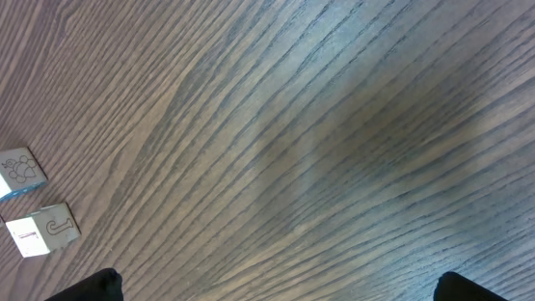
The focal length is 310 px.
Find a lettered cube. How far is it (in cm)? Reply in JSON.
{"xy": [43, 231], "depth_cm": 23.3}
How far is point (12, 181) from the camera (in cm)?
22.8
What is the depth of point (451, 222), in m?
0.18
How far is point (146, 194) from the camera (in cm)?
23.0
